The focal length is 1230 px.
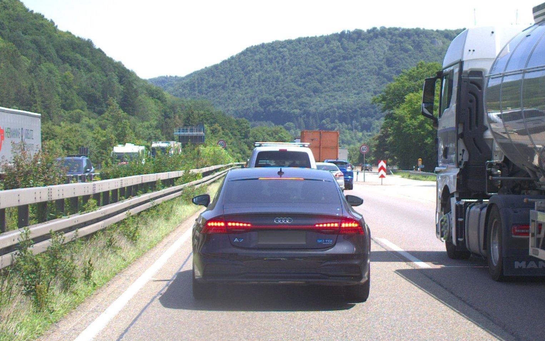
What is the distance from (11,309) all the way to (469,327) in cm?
411

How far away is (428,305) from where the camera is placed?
42.5 feet

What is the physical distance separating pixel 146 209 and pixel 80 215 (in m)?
6.08

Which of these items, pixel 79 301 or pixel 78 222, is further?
pixel 78 222

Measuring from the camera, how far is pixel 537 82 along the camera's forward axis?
14113mm

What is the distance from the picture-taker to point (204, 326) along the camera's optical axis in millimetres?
11164

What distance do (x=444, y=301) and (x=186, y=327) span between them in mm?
3460

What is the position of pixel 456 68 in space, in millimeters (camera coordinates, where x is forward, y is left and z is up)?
(19581, -2933, 1618)

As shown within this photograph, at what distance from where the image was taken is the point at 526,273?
14.5 m

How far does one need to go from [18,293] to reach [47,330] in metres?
0.57

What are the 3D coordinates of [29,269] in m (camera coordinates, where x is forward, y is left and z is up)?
(11.40, 2.27, -0.92)

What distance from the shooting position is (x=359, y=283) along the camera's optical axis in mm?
11733

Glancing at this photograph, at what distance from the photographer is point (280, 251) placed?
1176cm

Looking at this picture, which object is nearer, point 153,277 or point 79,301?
point 79,301

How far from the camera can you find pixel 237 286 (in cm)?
1174

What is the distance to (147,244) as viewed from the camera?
774 inches

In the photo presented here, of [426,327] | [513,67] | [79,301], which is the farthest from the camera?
[513,67]

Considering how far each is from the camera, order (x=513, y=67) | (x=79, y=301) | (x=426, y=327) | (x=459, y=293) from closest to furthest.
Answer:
(x=426, y=327) < (x=79, y=301) < (x=459, y=293) < (x=513, y=67)

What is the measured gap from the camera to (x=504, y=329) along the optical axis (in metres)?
11.2

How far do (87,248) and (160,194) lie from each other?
1375cm

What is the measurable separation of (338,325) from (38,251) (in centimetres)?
317

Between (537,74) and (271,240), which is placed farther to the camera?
(537,74)

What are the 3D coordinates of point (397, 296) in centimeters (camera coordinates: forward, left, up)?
(1378, -141, -141)
